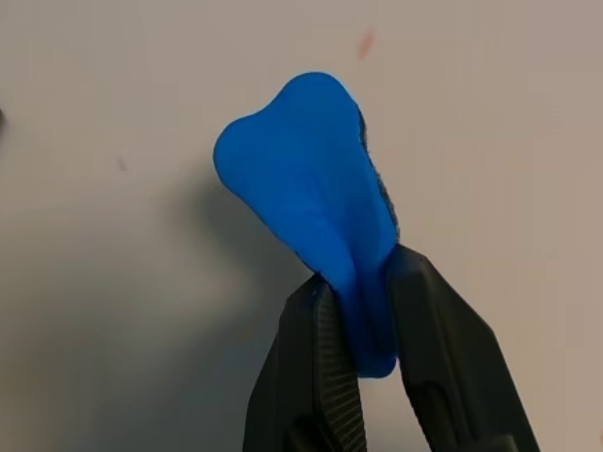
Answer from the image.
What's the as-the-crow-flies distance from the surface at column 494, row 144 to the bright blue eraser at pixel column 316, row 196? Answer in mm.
81 mm.
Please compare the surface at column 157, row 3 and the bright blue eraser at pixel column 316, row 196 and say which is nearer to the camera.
The bright blue eraser at pixel column 316, row 196.
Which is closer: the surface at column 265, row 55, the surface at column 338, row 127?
The surface at column 338, row 127.
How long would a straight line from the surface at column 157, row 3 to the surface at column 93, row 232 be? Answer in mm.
79 mm.
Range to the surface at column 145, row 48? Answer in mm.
184 mm.
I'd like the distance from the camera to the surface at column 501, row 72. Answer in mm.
179 mm.
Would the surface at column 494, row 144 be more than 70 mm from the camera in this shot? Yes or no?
Yes.
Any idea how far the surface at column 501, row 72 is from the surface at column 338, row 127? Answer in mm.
86 mm.
